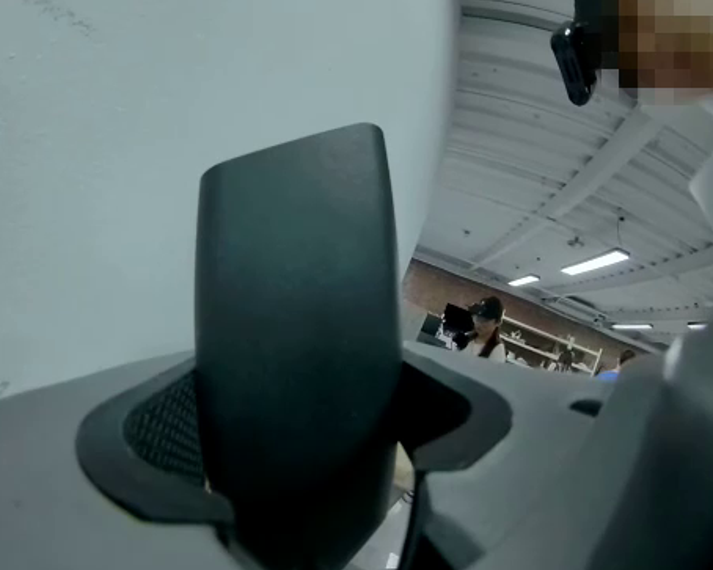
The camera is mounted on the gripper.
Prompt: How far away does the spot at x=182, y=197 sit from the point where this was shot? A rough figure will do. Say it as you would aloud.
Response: Nine centimetres

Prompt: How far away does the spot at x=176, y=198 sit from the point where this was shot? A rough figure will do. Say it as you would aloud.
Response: Nine centimetres

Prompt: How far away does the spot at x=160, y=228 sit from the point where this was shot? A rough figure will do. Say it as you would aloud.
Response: Nine centimetres

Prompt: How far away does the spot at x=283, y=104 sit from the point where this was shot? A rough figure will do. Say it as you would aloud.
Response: Twelve centimetres

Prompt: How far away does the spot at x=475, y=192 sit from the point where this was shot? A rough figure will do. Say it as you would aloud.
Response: Two hundred ninety-five centimetres

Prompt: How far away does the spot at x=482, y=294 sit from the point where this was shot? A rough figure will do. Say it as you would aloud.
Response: Six hundred fifty-one centimetres

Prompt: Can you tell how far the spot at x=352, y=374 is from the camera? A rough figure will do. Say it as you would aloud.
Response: Nine centimetres

